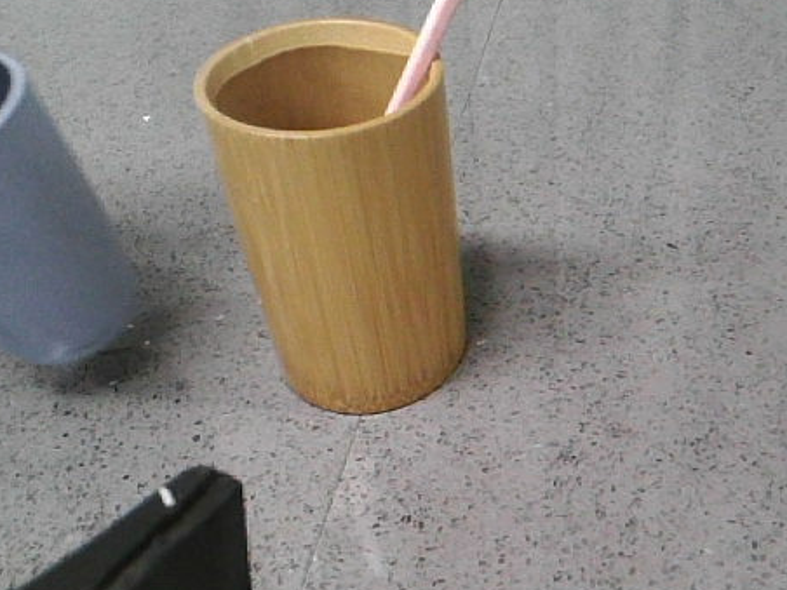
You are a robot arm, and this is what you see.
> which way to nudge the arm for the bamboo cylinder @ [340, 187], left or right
left
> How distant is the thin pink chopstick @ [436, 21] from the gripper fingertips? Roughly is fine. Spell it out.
twenty-one centimetres
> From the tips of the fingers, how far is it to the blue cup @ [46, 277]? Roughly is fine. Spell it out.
twenty-seven centimetres
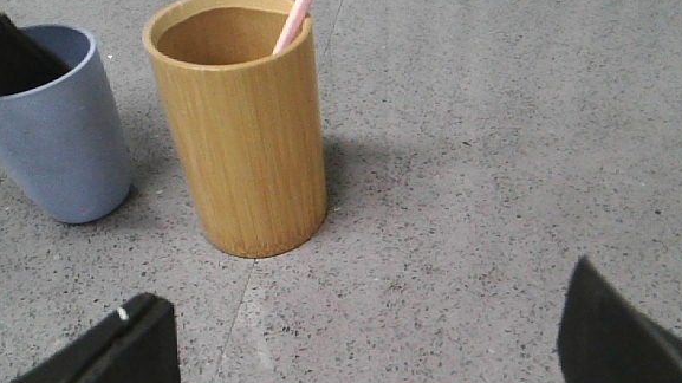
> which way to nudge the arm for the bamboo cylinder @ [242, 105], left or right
left
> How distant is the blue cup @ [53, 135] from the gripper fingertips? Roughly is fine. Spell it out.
twenty-six centimetres
